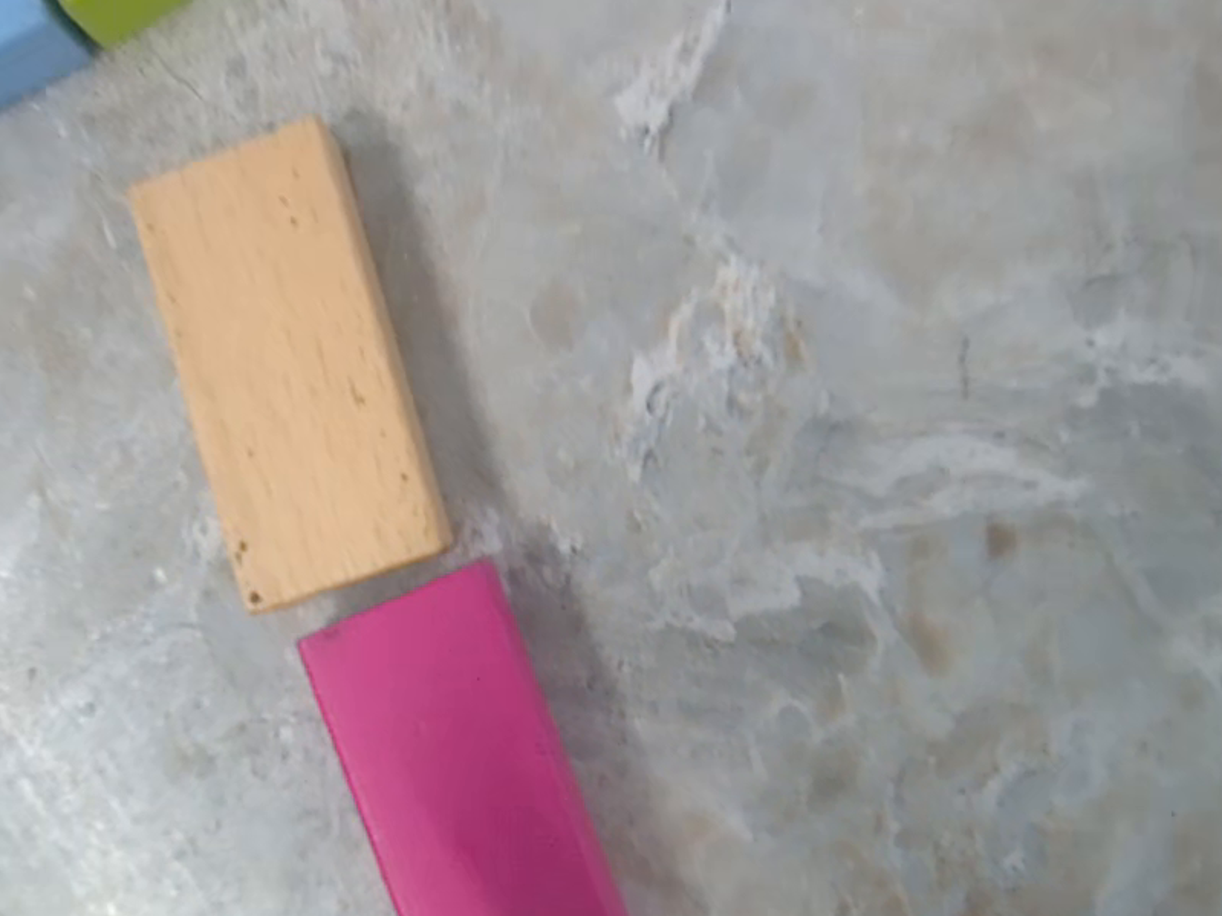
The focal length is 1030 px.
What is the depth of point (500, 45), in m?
0.158
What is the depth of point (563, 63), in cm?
15.8
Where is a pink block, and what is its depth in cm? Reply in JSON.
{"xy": [497, 877], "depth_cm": 14.2}
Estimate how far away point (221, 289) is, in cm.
14.6
